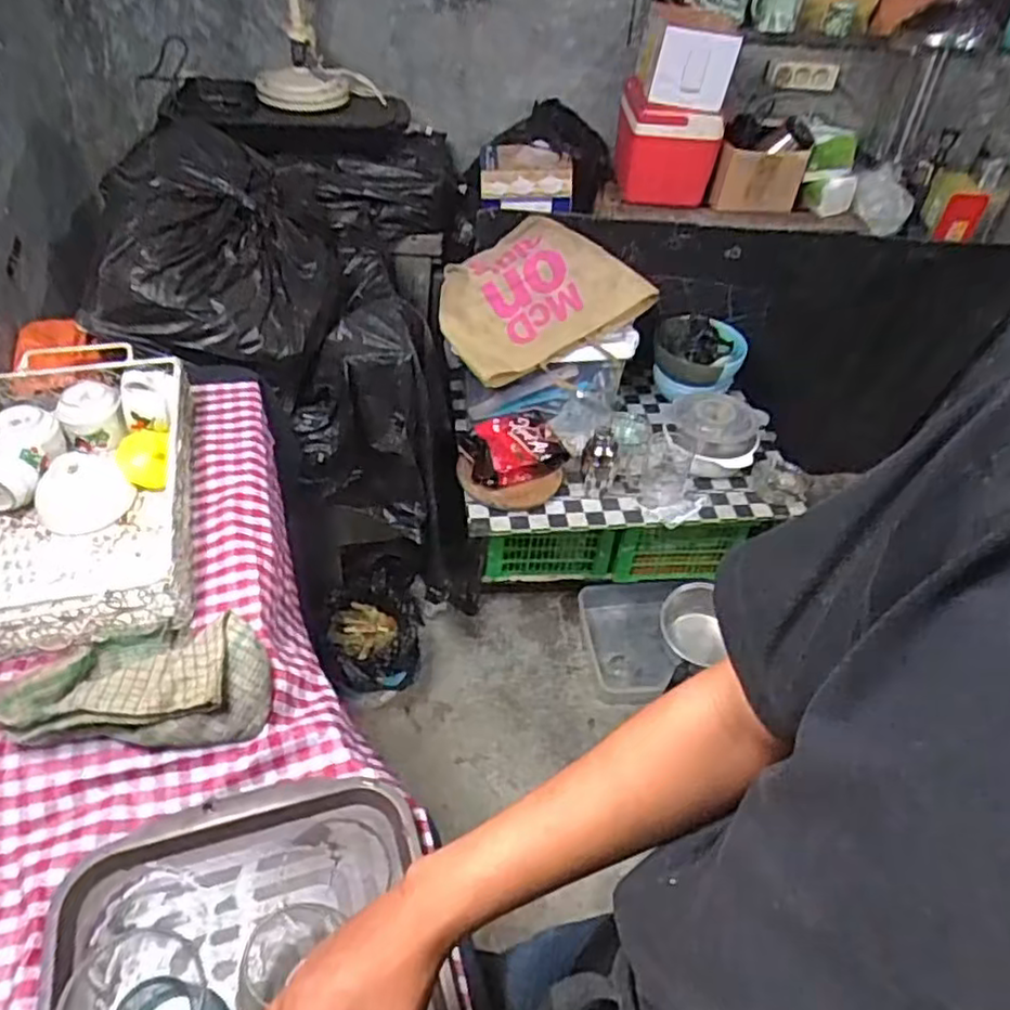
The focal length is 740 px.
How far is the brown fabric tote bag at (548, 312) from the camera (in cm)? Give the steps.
Edge pixels: (453, 352), (611, 254)
True size ≈ 38.5 cm
Apparent size = √((611 - 453)² + (352 - 254)²) = 186 px
Distance = focal length · true size / apparent size = 740 · 38.5 / 186 = 153.2 cm
